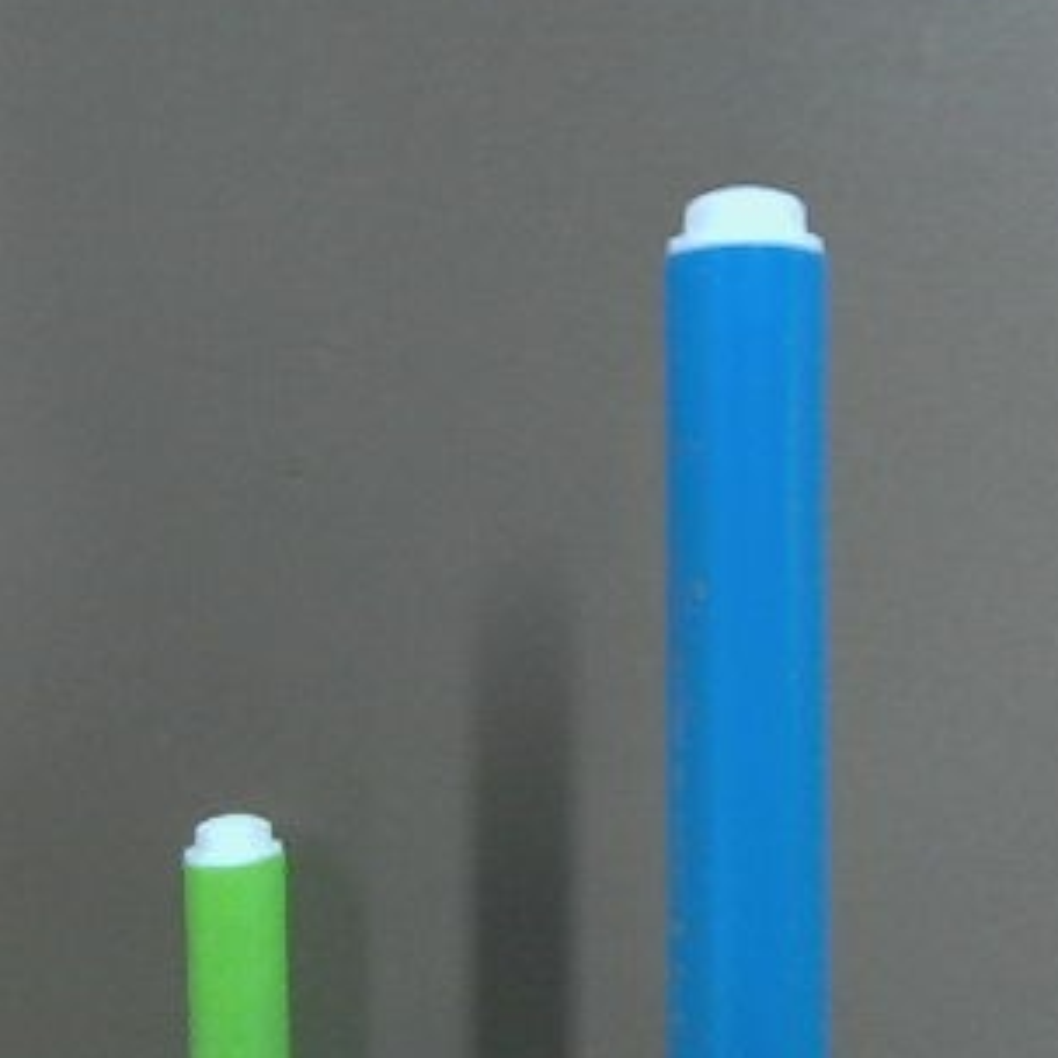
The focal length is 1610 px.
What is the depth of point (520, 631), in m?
0.262
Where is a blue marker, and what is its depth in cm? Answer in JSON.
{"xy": [743, 276], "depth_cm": 15.9}
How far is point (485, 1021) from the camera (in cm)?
25.7
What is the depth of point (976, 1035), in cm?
25.2
